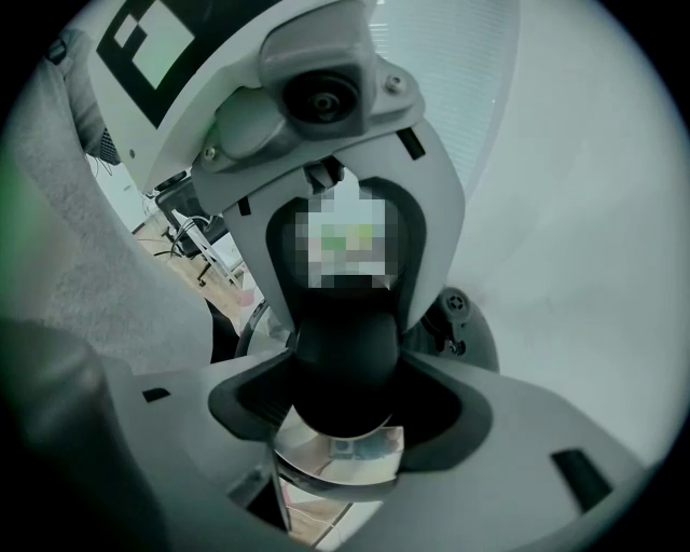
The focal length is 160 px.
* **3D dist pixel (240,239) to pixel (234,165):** 0.043 m
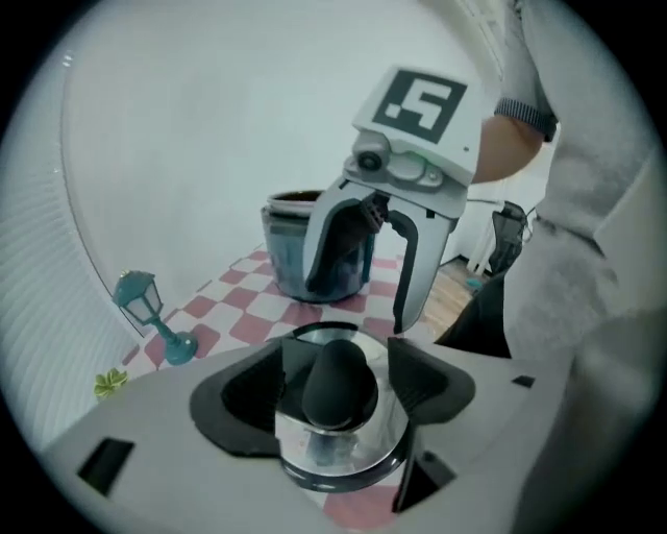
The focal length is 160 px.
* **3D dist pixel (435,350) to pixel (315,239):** 0.125 m
